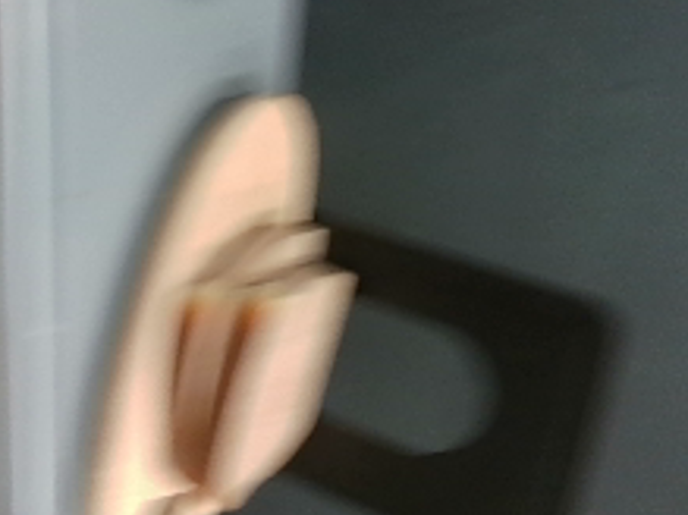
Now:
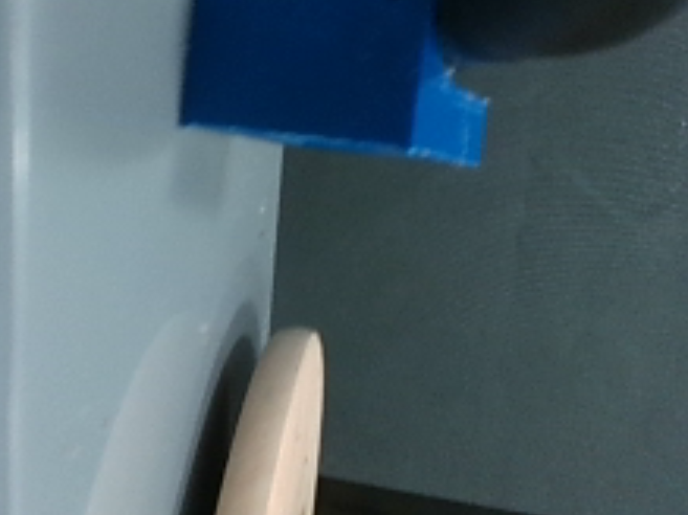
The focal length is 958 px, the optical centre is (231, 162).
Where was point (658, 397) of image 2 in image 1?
[621, 234]
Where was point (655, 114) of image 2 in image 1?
[645, 9]
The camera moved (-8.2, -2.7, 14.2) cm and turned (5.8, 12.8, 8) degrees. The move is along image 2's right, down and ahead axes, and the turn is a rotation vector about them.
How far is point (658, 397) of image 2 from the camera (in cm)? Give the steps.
Same point in image 1: (621, 234)
Lens distortion: small
With the camera's turn undone = (621, 234) rotated by (-5.8, -12.8, -8) degrees = (404, 287)
Parallax in x = 404 - 658 = -254 px
Pixels from centre = 404 - 231 = 173 px
Depth = (focal length * move right - pixels from centre * move ahead) / parallax = (958 * (-8.2) - 173 * 14.2) / (-254) = (-7855.6 - 2456.6) / (-254) = -10312.2 / (-254) = 40.6 cm
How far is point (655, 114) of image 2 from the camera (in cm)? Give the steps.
Same point in image 1: (645, 9)
Lens distortion: small
With the camera's turn undone = (645, 9) rotated by (-5.8, -12.8, -8) degrees = (390, 76)
Parallax in x = 390 - 655 = -265 px
Pixels from centre = 390 - 231 = 159 px
Depth = (focal length * move right - pixels from centre * move ahead) / parallax = (958 * (-8.2) - 159 * 14.2) / (-265) = (-7855.6 - 2257.8) / (-265) = -10113.4 / (-265) = 38.2 cm
